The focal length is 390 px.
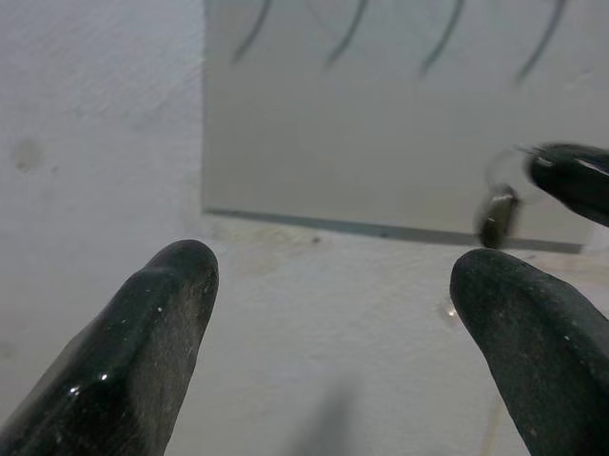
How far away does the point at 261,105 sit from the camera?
27.7 centimetres

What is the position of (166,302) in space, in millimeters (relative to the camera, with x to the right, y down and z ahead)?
(-25, 14, 70)

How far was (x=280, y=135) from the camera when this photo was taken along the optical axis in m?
0.28

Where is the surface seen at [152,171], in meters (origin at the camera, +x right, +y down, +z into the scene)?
(-0.120, -0.043, 0.300)

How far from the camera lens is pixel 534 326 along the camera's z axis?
0.07 metres

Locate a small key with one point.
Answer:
(497, 216)

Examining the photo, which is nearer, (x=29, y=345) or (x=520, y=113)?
(x=520, y=113)

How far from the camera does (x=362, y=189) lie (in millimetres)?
290

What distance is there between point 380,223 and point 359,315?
83mm

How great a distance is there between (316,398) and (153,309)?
324 mm

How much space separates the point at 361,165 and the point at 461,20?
11.4cm

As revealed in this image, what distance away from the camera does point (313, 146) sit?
0.28 meters

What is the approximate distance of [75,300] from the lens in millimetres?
344

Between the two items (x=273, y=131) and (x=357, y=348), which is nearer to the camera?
(x=273, y=131)

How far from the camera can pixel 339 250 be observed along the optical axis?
0.31 metres

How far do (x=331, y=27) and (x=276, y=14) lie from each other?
0.04m

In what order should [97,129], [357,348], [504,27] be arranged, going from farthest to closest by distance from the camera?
[357,348], [97,129], [504,27]

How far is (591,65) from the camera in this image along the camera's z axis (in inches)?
9.94
